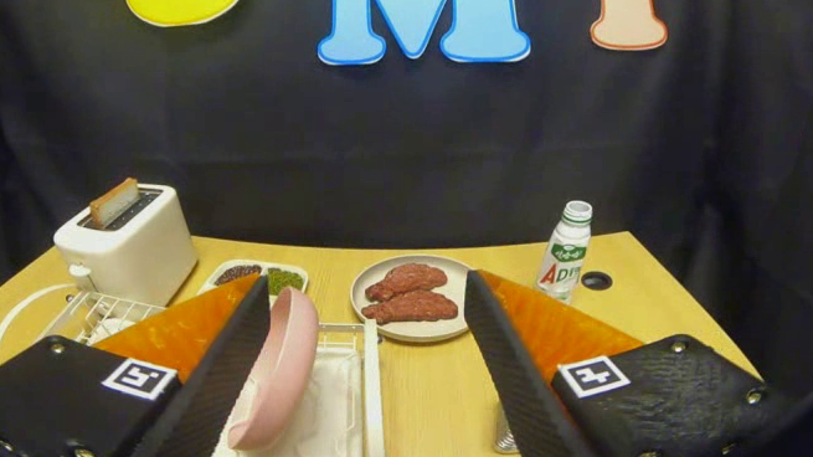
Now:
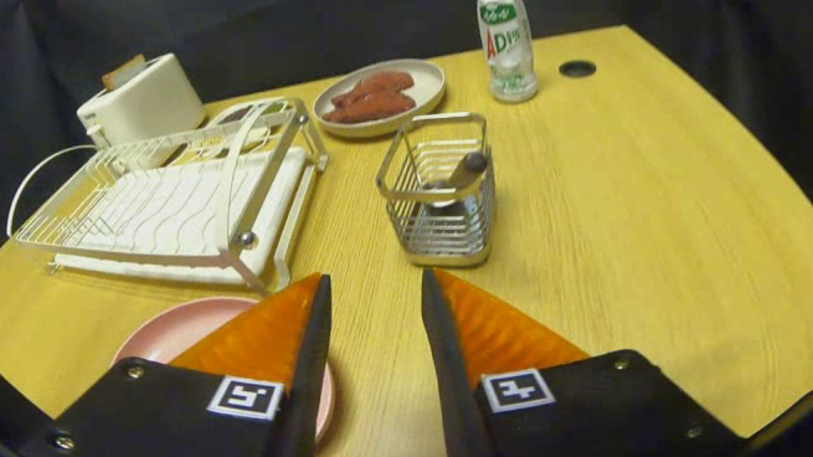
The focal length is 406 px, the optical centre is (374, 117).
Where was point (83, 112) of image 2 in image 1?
[71, 246]
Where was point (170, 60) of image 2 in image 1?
[171, 197]
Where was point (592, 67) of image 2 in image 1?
[608, 279]
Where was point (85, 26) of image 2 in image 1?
[58, 98]
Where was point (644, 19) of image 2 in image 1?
[641, 222]
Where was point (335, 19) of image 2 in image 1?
[361, 188]
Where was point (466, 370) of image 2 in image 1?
on the gripper
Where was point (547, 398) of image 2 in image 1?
on the gripper
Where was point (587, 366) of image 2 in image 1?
on the gripper
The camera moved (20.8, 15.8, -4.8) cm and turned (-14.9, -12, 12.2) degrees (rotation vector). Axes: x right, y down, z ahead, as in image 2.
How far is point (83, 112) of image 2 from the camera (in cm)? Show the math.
In image 1: (71, 246)
Lens distortion: too large to triangulate
Depth by eye ≈ 54.6 cm
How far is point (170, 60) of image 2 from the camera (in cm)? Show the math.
In image 1: (171, 197)
Lens distortion: too large to triangulate
Depth by eye ≈ 68.6 cm
